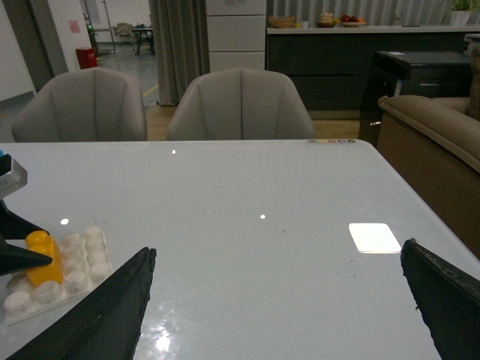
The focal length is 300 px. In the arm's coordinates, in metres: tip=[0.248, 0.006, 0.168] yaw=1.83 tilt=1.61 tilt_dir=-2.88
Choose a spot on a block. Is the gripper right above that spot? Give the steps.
Block: at (55, 268)
Going straight down, the gripper lands: below the image
Gap right in the image ≈ -0.262 m
Gap up in the image ≈ 0.216 m
Image right, in the arm's axes = (cos(yaw), sin(yaw)) = (cos(1.83), sin(1.83)) = (-0.256, 0.967)
Image up, in the arm's axes = (-sin(yaw), cos(yaw)) = (-0.967, -0.256)
Move = gap right · image right + gap up · image up = -0.262 · (-0.256, 0.967) + 0.216 · (-0.967, -0.256) = (-0.142, -0.309) m
Goal = tip + move = (0.248, 0.006) + (-0.142, -0.309) = (0.106, -0.303) m
Distance to move = √((-0.142)² + (-0.309)²) = 0.340 m
Lined up (within 0.02 m)? 0.340 ≥ 0.02, so no
